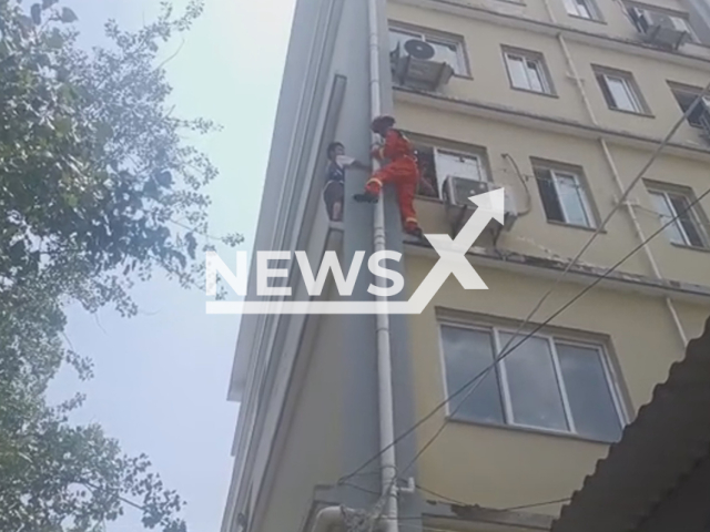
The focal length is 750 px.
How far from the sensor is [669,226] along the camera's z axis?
909cm

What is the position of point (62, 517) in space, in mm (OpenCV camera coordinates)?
(-3771, 3242, 9680)

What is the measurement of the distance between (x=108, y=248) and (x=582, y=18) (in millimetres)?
9547

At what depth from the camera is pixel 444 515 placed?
5.55 metres

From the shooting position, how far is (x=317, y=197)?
10.1 metres

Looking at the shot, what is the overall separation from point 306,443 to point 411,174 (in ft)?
11.2

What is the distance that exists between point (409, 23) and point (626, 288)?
17.8 feet

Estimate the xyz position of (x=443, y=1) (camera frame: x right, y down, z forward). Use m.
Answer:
(1.35, -4.05, 11.48)

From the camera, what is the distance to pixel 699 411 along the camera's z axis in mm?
3512

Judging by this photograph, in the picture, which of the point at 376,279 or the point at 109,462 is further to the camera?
the point at 109,462

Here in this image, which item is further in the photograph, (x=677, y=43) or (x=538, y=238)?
(x=677, y=43)

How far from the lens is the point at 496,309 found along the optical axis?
725 centimetres

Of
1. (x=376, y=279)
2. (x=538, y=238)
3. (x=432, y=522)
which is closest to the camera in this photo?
(x=432, y=522)

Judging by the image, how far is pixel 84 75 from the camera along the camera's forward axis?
8250mm

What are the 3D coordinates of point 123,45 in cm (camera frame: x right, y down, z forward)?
(-278, -265, 902)

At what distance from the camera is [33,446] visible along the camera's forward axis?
9430 millimetres

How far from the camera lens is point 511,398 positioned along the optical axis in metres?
6.62

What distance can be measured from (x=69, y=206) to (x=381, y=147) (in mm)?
3452

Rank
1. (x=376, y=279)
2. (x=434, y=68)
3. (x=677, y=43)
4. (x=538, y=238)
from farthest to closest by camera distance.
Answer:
1. (x=677, y=43)
2. (x=434, y=68)
3. (x=538, y=238)
4. (x=376, y=279)

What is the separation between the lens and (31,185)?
5.88 m

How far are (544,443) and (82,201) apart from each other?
170 inches

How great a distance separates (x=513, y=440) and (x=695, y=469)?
2.75m

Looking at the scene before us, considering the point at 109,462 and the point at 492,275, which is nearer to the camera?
the point at 492,275
